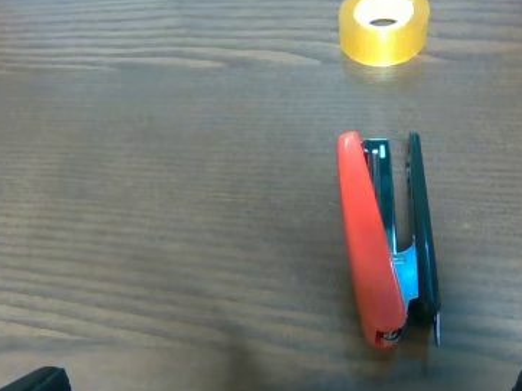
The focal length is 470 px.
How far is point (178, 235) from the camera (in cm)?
23.1
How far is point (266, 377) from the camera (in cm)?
19.0
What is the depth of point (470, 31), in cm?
28.5
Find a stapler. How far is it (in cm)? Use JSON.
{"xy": [395, 287], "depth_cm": 17.7}
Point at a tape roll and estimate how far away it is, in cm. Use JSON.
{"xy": [387, 9], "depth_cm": 27.6}
